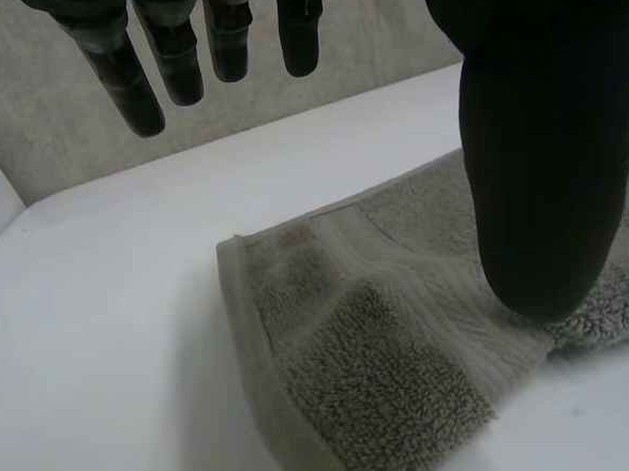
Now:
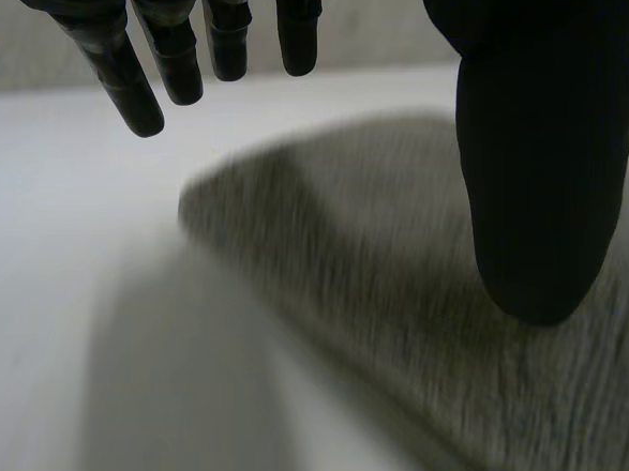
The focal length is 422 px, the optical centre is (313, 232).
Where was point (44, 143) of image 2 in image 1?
[291, 167]
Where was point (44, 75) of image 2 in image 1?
[237, 116]
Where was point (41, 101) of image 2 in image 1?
[244, 138]
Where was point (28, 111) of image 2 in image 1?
[245, 148]
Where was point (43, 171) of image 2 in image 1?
[319, 186]
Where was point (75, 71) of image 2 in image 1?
[261, 106]
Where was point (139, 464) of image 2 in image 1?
out of view
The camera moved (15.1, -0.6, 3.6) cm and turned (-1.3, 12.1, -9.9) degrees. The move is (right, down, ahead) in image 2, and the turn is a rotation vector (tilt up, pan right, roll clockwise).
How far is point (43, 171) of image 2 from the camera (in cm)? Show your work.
In image 1: (319, 186)
Lens distortion: small
Corrected for the turn = (319, 186) rotated by (1.3, -12.1, 9.9) degrees = (238, 169)
Shift in x = 238 - 43 = 195 px
Pixels from centre = 238 - 313 = -75 px
Depth = (focal length × move right - pixels from centre × move ahead) / shift = (422 × 15.1 - (-75) × 3.6) / 195 = (6372.2 - (-270)) / 195 = 6642.2 / 195 = 34.1 cm
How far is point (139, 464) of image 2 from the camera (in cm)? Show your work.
In image 1: out of view, so can't triangulate
Depth by eye ≈ 13.5 cm
